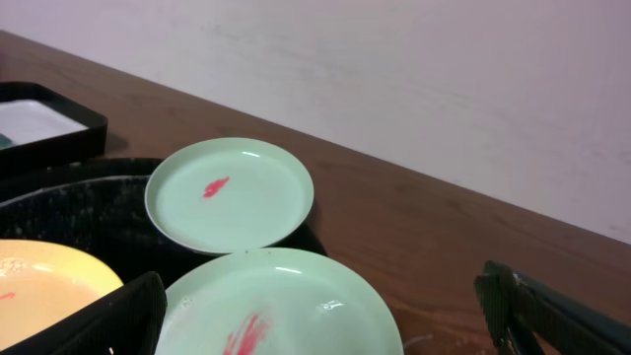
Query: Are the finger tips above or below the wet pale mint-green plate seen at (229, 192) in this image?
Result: The finger tips appear below the wet pale mint-green plate seen at (229, 192) in the image.
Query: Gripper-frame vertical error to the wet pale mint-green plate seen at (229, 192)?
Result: It's 106mm down.
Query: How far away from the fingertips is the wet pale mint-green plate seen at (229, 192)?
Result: Close to 306mm.
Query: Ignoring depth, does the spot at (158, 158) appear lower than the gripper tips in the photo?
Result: No.
